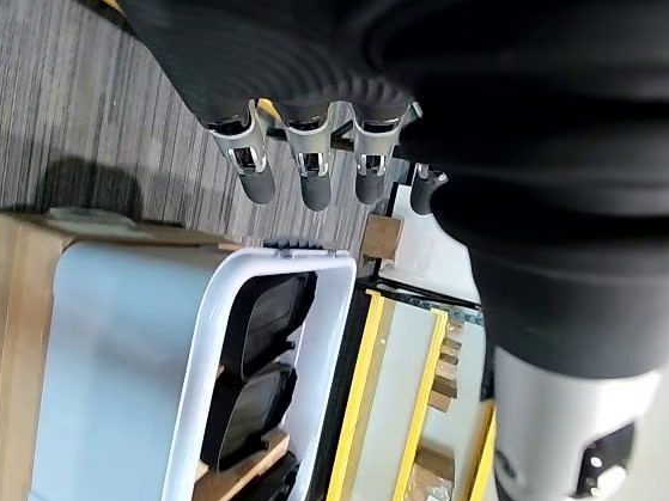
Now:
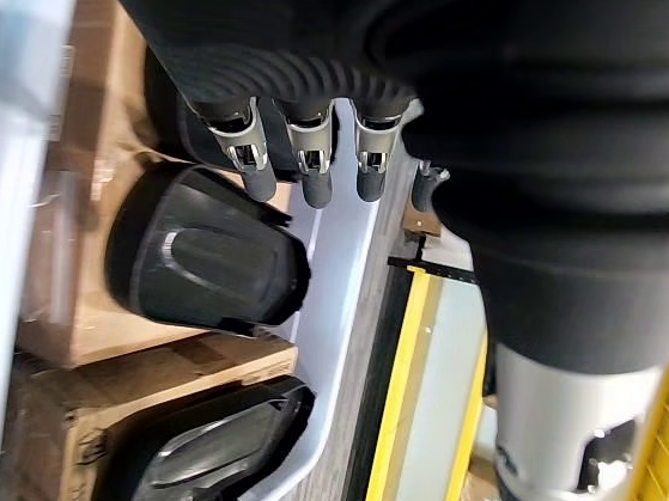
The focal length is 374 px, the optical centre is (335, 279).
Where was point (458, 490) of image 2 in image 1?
[406, 478]
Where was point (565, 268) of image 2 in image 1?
on the gripper
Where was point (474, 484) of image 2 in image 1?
[419, 473]
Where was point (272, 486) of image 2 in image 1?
out of view
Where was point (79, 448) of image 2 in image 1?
out of view
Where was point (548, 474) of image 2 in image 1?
on the gripper
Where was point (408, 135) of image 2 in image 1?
on the gripper
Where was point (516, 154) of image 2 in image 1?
on the gripper
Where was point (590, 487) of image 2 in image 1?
on the gripper
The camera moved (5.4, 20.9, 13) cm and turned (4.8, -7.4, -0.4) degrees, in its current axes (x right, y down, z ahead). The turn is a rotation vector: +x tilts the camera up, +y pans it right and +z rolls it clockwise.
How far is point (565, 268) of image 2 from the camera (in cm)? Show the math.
Same point in image 1: it moves with the camera, so can't triangulate
Depth ≈ 5.0 cm
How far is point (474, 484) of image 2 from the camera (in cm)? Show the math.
Same point in image 1: (419, 473)
Lens distortion: small
Corrected for the turn = (419, 473) rotated by (-4.8, 7.4, 0.4) degrees = (476, 524)
Shift in y = 524 - 484 = 40 px
Pixels from centre = 524 - 279 = 245 px
Depth = (focal length · move down - pixels from centre · move ahead) / shift = (374 · 20.9 - 245 · 13) / 40 = (7816.6 - 3185) / 40 = 4631.6 / 40 = 115.8 cm
